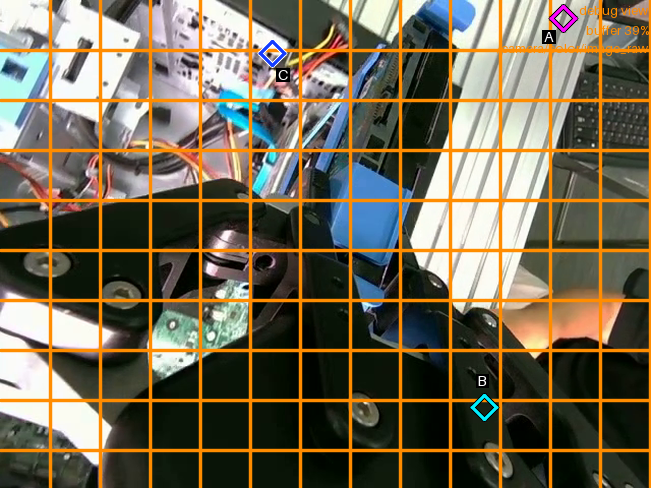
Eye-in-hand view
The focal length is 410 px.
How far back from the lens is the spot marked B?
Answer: Somewhere near 79 mm.
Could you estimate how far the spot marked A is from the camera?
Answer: Maybe 586 mm.
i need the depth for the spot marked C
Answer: About 294 mm from the camera.
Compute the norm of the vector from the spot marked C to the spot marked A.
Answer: Somewhere around 524 mm.
